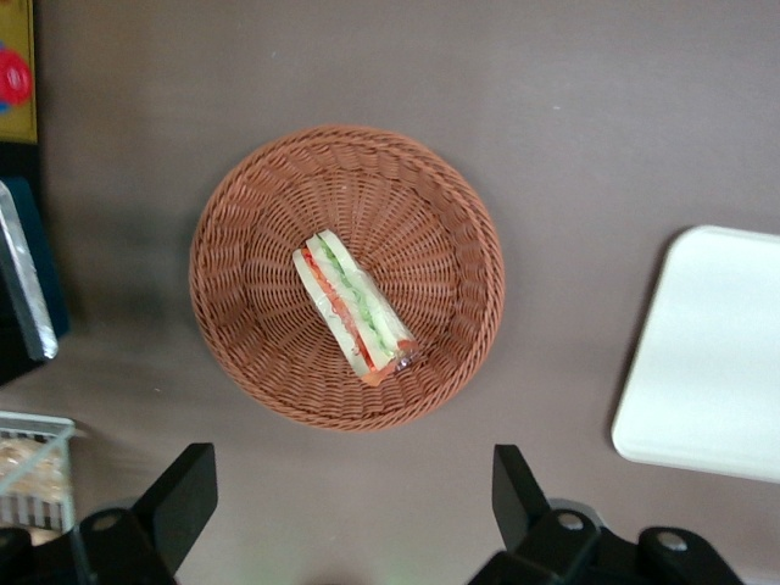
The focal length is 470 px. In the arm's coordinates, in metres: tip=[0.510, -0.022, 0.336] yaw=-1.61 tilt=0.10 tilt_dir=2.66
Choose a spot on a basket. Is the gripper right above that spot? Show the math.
Basket: at (407, 216)
Going straight down, the gripper lands at: (392, 269)
Gap right in the image: about 0.015 m
Gap up in the image: about 0.053 m
Image right, in the arm's axes = (cos(yaw), sin(yaw)) = (cos(-1.61), sin(-1.61)) = (-0.039, -0.999)
Image up, in the arm's axes = (-sin(yaw), cos(yaw)) = (0.999, -0.039)
Move = gap right * image right + gap up * image up = 0.015 * (-0.039, -0.999) + 0.053 * (0.999, -0.039) = (0.052, -0.017) m
Goal = tip + move = (0.510, -0.022) + (0.052, -0.017) = (0.562, -0.039) m
Length of the move = sqrt(0.052^2 + (-0.017)^2) = 0.055 m
Lined up (within 0.02 m)? 0.055 >= 0.02, so no
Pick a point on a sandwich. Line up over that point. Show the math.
Sandwich: at (378, 344)
Going straight down, the gripper lands at: (392, 269)
Gap right in the image: about -0.008 m
Gap up in the image: about -0.042 m
Image right, in the arm's axes = (cos(yaw), sin(yaw)) = (cos(-1.61), sin(-1.61)) = (-0.039, -0.999)
Image up, in the arm's axes = (-sin(yaw), cos(yaw)) = (0.999, -0.039)
Move = gap right * image right + gap up * image up = -0.008 * (-0.039, -0.999) + (-0.042) * (0.999, -0.039) = (-0.042, 0.010) m
Goal = tip + move = (0.510, -0.022) + (-0.042, 0.010) = (0.468, -0.012) m
Length of the move = sqrt((-0.042)^2 + 0.010^2) = 0.043 m
Lined up to begin with (within 0.02 m)? 0.043 >= 0.02, so no
